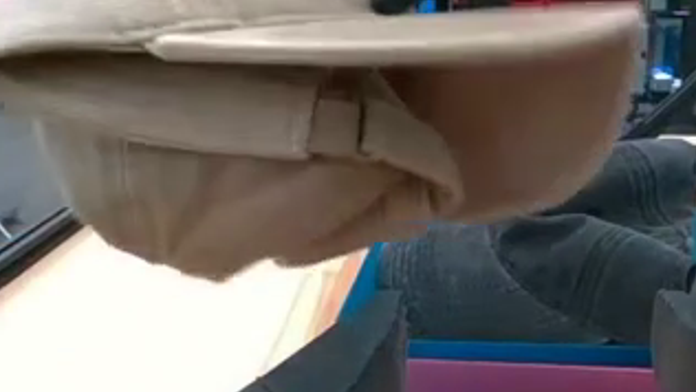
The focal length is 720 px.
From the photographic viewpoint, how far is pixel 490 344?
332mm

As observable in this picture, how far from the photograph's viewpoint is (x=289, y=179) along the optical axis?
195 millimetres

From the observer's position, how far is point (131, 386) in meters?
0.453

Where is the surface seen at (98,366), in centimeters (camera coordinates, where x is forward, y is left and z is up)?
(47.5, 15.3, -10.7)

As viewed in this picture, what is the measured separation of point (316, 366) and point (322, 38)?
108mm

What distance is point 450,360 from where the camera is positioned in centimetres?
32.4

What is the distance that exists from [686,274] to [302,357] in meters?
0.289

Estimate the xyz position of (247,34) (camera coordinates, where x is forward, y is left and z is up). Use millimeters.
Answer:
(177, 23, 39)

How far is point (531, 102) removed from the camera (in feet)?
0.551

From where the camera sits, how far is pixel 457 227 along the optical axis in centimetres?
41.8

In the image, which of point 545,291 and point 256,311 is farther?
point 256,311

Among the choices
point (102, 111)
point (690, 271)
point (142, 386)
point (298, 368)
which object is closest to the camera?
point (298, 368)

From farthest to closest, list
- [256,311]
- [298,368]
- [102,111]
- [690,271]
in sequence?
[256,311], [690,271], [102,111], [298,368]

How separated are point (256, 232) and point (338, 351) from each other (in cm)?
12.2

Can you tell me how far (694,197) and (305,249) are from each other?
1.035 ft

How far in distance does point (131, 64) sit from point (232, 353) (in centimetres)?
33.6

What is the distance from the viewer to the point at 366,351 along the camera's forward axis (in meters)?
0.083

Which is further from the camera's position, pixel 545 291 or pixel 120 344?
pixel 120 344

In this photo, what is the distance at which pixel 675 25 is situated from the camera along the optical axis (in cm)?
338.2

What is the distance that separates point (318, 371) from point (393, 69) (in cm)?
12.5

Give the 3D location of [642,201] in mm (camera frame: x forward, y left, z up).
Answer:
(402, -175, -3)

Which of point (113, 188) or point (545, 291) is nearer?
point (113, 188)

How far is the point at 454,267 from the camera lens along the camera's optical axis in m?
0.395
